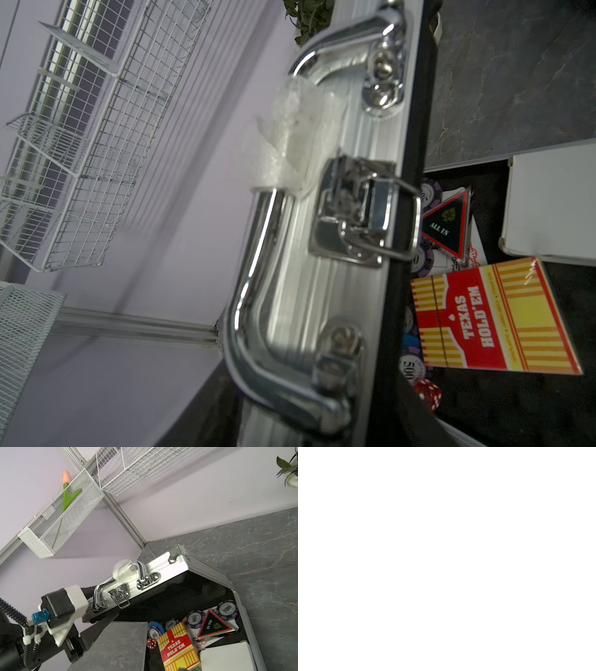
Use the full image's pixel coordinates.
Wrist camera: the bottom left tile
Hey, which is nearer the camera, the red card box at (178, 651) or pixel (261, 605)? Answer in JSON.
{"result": "red card box at (178, 651)"}
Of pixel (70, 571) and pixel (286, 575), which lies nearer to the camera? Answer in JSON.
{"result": "pixel (286, 575)"}
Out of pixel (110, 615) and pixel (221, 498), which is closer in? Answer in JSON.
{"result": "pixel (110, 615)"}
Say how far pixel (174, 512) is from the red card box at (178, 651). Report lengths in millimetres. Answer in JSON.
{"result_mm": 487}
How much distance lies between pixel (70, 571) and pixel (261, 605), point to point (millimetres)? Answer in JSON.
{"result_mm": 560}
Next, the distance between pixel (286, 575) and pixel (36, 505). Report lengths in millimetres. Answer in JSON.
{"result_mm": 694}
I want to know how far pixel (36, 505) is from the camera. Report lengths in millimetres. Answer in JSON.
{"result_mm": 621}
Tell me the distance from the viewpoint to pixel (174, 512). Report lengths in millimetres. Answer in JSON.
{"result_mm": 736}
